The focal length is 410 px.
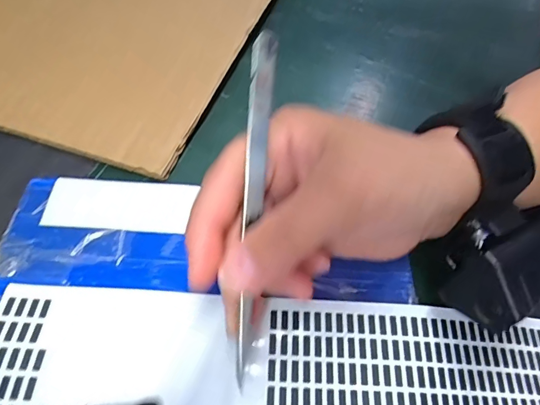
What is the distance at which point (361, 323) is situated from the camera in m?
0.196

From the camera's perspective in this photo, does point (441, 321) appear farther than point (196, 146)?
No

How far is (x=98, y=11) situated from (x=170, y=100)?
12.4 centimetres

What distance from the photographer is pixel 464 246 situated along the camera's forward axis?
0.191 m

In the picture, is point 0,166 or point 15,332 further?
point 0,166

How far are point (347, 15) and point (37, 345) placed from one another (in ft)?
1.062

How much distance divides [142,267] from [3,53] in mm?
206

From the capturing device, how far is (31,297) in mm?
194

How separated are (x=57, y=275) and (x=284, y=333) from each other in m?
0.111

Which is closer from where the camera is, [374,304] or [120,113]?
[374,304]

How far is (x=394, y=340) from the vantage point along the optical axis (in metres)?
0.193

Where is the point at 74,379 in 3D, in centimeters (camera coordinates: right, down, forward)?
(-8.1, 7.3, 17.8)

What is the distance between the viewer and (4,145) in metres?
0.252

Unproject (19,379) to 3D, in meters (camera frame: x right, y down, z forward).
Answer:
(-0.103, 0.072, 0.176)

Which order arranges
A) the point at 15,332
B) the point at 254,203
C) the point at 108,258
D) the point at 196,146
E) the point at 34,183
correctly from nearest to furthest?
1. the point at 254,203
2. the point at 15,332
3. the point at 108,258
4. the point at 34,183
5. the point at 196,146

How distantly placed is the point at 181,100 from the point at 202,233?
0.471ft

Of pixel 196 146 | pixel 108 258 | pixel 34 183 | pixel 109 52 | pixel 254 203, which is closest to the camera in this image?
pixel 254 203

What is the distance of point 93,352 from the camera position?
0.185m

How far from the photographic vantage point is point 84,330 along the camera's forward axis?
7.46 inches

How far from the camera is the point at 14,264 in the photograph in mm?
204

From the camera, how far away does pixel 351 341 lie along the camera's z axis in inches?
7.55

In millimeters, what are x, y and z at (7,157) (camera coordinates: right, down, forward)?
(-154, -27, 249)

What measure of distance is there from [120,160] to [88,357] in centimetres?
10.9
